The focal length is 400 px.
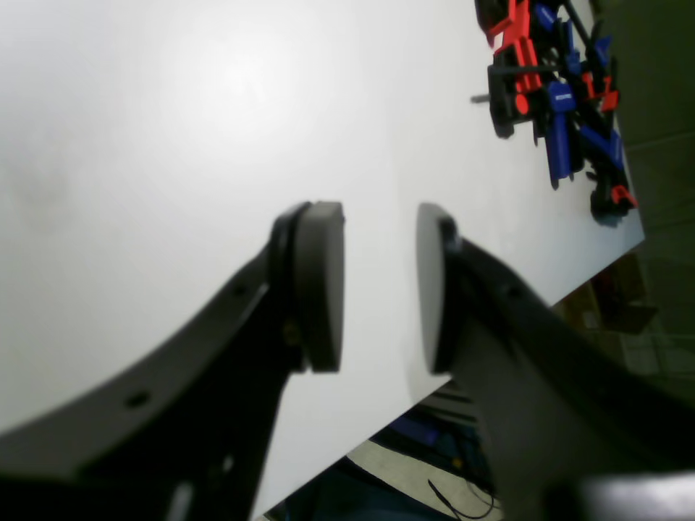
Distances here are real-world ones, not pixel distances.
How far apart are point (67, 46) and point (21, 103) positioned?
0.135ft

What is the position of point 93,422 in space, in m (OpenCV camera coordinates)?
(-0.032, 0.021, 0.053)

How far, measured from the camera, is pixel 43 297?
204 mm

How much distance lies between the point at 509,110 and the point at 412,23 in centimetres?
13.4

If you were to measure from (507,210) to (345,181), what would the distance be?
8.52 inches

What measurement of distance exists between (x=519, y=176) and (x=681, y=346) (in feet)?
7.26

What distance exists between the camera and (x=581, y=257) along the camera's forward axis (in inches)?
20.59

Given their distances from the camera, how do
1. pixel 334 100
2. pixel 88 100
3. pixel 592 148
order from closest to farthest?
pixel 88 100 → pixel 334 100 → pixel 592 148

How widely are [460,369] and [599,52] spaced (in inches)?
25.19

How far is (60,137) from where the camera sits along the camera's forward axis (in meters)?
0.22

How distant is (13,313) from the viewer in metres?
0.20

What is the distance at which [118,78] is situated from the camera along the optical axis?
23.4 cm

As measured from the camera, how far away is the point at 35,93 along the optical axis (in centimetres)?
21.2

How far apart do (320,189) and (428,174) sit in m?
0.12

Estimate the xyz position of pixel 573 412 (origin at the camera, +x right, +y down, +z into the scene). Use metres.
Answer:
(0.030, 0.021, 0.051)

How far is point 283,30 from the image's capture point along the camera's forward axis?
299 mm

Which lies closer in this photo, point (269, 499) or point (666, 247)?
point (269, 499)

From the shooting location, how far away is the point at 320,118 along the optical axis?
30.7 centimetres

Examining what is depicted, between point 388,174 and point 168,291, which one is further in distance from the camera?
point 388,174

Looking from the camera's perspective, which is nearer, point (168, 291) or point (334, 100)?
point (168, 291)

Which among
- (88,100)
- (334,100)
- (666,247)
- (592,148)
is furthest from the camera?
(666,247)

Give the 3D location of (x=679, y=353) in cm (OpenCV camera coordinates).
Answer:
(174.0, 48.8, 193.5)

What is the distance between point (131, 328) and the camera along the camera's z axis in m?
0.22
